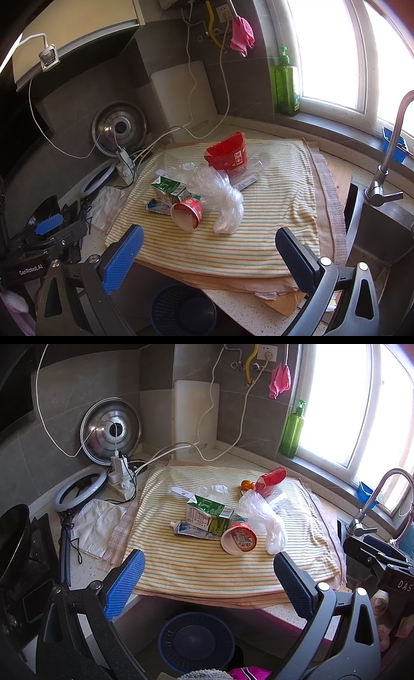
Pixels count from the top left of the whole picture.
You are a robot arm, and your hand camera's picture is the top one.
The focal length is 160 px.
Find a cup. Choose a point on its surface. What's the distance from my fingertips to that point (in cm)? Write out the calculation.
Where the fingertips would meet: at (209, 222), depth ≈ 12.9 cm
Cup: at (188, 213), depth ≈ 34.0 cm
Ahead = object depth - fingertip depth = 34.0 - 12.9 = 21.1 cm
Right of the fingertips ≈ -4.4 cm
Down from the fingertips ≈ 3.9 cm
Total distance = √(ahead² + right² + down²) = √(21.1² + (-4.4)² + 3.9²) = 21.9 cm
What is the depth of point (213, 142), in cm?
62.9
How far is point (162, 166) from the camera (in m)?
0.59
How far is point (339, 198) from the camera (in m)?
0.30
